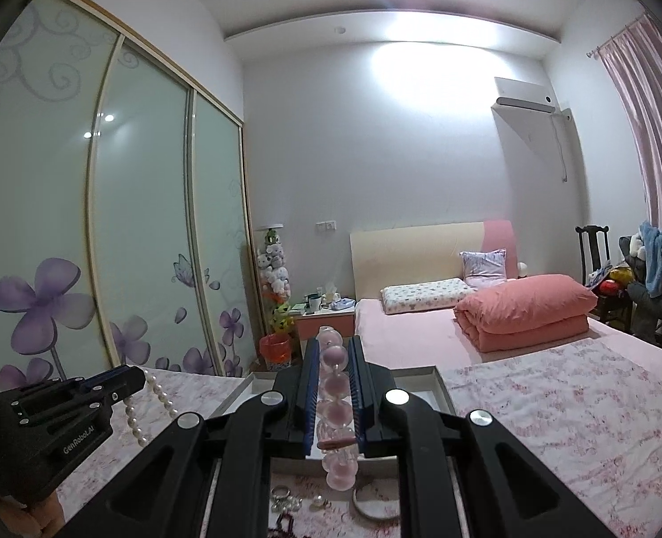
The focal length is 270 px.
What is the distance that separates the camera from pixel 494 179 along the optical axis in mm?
2086

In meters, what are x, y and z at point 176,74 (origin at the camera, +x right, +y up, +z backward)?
(-0.999, 1.258, -1.217)

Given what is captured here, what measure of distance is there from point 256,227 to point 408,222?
1.33m

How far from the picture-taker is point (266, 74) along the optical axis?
227.1 cm

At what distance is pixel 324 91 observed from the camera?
2.22 metres

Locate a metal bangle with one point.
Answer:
(370, 506)

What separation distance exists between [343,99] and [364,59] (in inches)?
21.90

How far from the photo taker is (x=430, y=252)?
85.06 inches

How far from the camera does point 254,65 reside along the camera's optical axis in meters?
2.28

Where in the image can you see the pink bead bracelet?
(334, 378)

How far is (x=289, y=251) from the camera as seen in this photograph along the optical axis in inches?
93.87

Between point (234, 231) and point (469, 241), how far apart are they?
1.96 m

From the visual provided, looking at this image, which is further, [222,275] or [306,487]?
[222,275]

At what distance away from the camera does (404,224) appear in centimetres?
223.6

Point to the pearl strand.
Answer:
[164, 400]

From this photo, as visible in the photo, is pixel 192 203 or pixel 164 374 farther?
pixel 192 203

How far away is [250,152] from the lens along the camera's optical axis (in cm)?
235.7

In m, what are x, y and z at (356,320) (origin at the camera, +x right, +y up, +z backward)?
(0.178, -0.358, -1.876)

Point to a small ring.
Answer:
(280, 491)

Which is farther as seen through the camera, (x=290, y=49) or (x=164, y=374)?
(x=290, y=49)

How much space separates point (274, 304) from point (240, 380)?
1.78m
